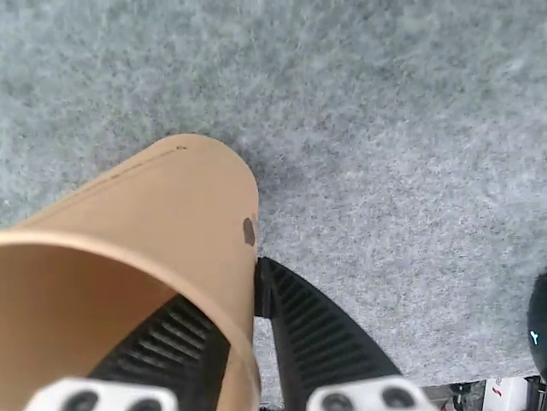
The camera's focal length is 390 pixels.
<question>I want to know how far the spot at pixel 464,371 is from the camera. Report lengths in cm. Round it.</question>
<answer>around 21 centimetres</answer>
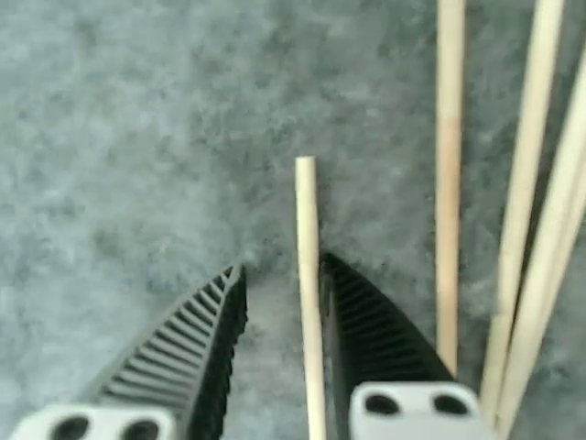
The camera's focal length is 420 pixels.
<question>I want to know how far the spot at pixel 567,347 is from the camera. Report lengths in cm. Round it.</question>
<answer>around 13 centimetres</answer>
